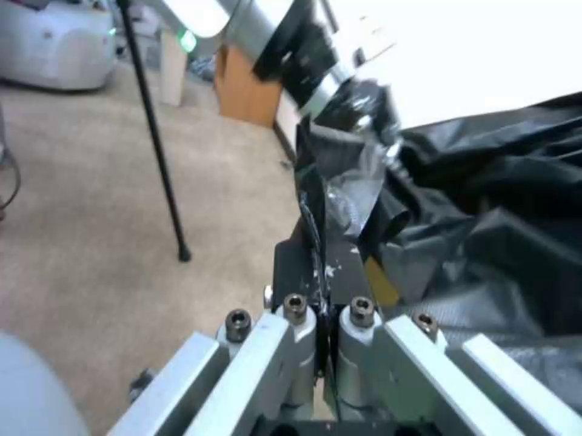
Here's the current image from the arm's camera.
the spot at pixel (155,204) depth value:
36 inches
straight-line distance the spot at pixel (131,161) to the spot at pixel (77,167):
7 inches
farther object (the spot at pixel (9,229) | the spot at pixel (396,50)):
the spot at pixel (396,50)
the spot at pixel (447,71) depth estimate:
27 inches
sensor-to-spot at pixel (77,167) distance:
37 inches
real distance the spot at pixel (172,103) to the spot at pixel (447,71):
54 inches
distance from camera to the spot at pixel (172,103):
62 inches
